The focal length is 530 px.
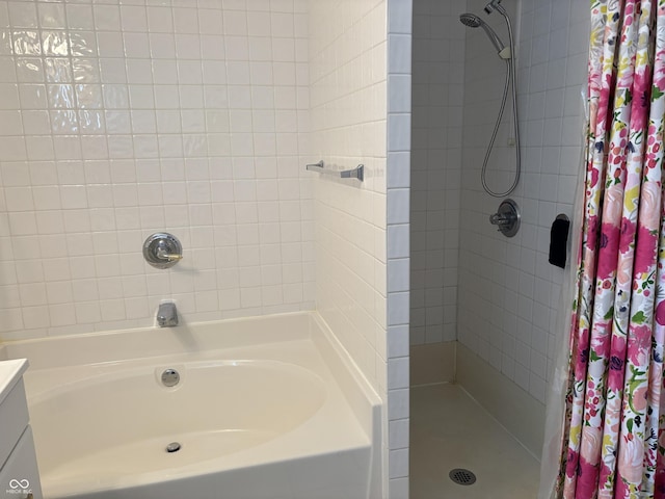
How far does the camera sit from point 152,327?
223cm

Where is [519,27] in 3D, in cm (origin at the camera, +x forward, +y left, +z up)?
(216, -76, 90)

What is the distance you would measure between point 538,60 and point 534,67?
1.3 inches

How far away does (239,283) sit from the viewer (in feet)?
7.50

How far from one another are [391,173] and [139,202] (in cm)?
119

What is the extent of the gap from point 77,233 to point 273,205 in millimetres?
781

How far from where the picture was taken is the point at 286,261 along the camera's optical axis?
2316 millimetres

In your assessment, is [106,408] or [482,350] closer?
[106,408]

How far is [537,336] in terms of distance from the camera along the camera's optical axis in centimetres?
219

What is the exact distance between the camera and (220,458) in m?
1.56

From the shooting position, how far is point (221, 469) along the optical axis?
152 cm

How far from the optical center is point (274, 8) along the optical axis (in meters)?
2.10

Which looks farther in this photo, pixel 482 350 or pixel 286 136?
pixel 482 350

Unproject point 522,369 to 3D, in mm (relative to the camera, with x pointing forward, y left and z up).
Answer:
(2305, -820, -519)

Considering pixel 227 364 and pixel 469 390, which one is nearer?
pixel 227 364

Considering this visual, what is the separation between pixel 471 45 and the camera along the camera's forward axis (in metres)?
2.54

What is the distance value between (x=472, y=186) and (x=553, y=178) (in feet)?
2.03

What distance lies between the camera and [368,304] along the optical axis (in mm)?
1605

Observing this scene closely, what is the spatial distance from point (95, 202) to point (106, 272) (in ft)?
0.94

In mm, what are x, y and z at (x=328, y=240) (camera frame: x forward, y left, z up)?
(2064, 14, 34)

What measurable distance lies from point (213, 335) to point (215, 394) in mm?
247
